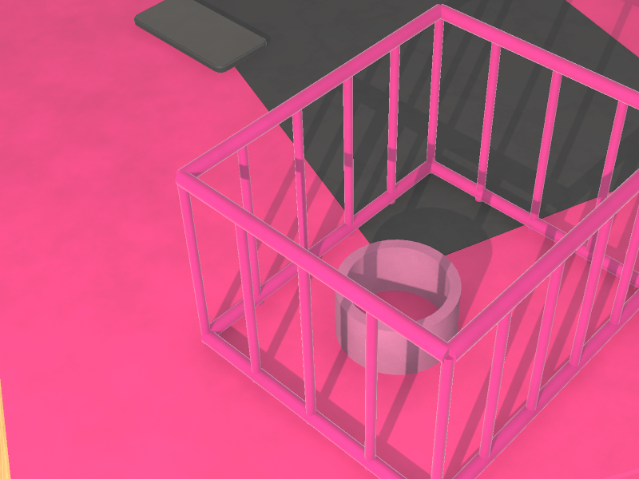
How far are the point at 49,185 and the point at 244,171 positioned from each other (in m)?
0.281

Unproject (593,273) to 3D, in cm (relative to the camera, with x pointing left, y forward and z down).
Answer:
(-18.0, 67.9, 2.2)

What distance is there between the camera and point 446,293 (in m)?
0.776

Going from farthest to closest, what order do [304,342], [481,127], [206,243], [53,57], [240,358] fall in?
[53,57] > [481,127] > [206,243] > [240,358] > [304,342]

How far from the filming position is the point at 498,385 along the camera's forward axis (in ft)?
2.089

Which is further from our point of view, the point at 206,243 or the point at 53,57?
the point at 53,57

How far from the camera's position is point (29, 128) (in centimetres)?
98.3

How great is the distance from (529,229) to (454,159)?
108mm

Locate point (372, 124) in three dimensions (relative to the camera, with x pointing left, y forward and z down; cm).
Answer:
(-5.0, 97.2, -10.8)

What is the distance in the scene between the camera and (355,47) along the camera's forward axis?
3.491ft

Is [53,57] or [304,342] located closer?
[304,342]

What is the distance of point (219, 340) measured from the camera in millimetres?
771

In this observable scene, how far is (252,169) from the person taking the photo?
931 millimetres

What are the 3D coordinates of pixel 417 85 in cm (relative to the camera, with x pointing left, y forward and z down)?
(-9.6, 101.5, -15.1)

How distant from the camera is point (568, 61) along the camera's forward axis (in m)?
0.744

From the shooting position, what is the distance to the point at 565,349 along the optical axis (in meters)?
0.773

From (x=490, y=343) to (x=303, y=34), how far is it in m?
0.446

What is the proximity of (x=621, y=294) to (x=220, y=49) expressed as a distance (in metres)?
0.498

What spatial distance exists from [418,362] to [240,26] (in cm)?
47.9

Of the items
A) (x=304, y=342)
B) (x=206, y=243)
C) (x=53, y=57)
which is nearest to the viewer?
(x=304, y=342)

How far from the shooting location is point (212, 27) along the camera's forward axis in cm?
108.3

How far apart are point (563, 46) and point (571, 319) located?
1.218 ft
